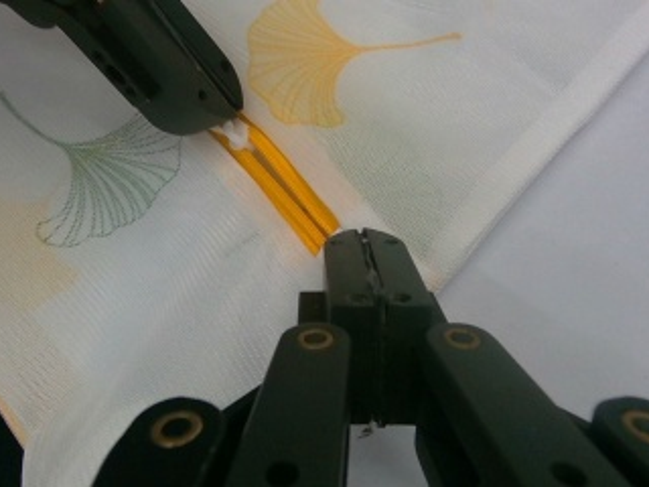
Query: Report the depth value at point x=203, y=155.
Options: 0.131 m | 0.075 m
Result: 0.131 m
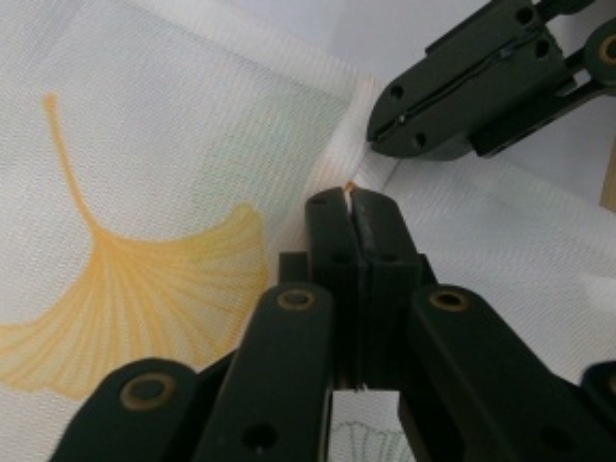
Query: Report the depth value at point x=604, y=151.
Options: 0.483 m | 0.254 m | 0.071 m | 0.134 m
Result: 0.134 m
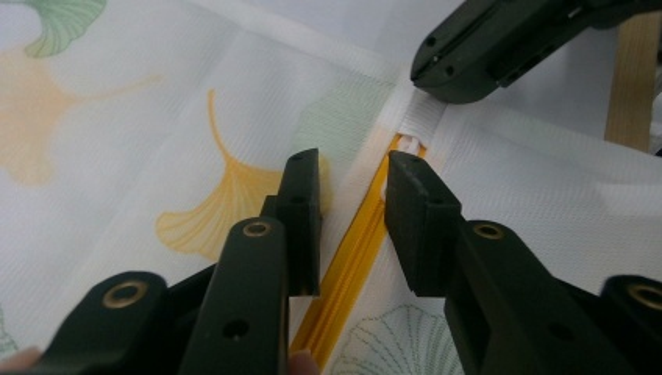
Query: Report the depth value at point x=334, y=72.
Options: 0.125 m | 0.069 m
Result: 0.125 m
